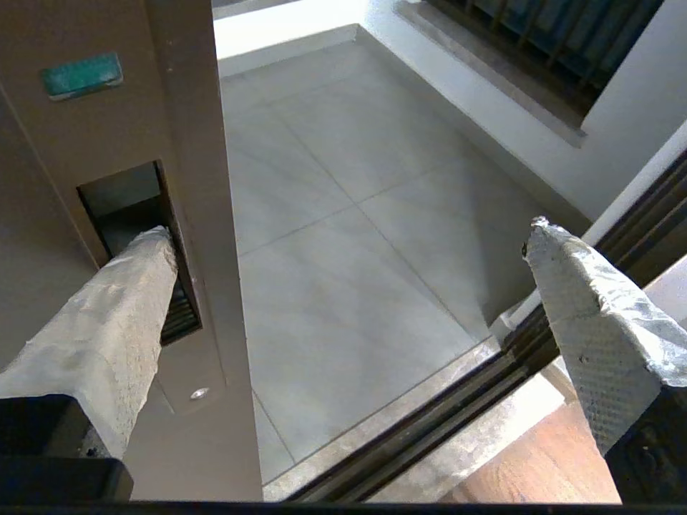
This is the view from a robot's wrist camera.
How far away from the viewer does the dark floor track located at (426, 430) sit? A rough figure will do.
The dark floor track located at (426, 430) sits about 1.2 metres away.
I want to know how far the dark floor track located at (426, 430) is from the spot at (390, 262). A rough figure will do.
About 0.5 metres, straight-line.
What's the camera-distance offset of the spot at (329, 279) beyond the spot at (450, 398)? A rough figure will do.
Looks like 0.2 metres.
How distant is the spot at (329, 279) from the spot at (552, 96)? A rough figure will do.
Roughly 0.9 metres in a straight line.
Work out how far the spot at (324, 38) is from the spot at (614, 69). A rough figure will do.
About 1.2 metres apart.
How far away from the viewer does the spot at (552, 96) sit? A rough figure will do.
I'd say 1.5 metres.
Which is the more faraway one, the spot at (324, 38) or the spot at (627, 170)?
Probably the spot at (324, 38).
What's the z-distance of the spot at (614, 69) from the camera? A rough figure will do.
Roughly 1.4 metres from the viewpoint.
